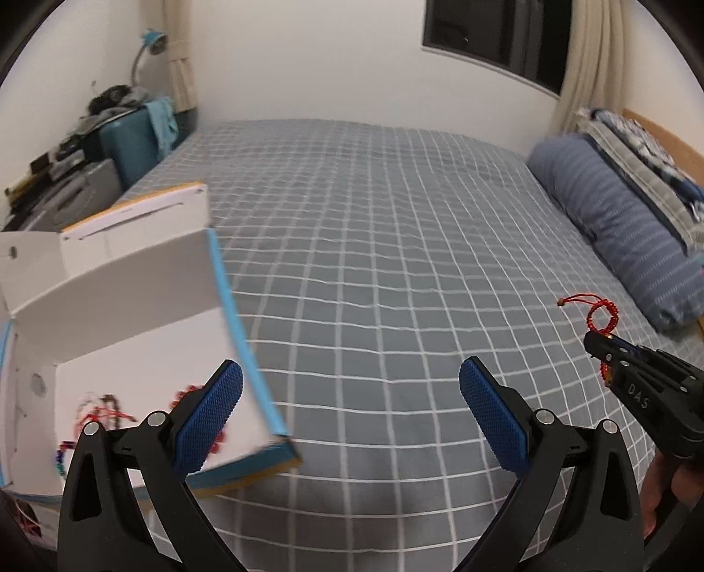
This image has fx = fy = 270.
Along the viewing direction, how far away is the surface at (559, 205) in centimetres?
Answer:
74.8 cm.
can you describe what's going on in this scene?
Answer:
a bed with a checked cover fills most of the view, with an open box holding some beaded bracelets on the left. two black gripper fingers reach in from the bottom, and another black gripper on the right is holding a beaded bracelet. there are pillows and folded bedding by the headboard, and a window with a curtain at the back.
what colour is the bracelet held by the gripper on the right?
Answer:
it's red.
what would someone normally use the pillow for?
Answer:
resting their head while sleeping
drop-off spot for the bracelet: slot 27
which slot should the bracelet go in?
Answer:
it should go in slot 27.
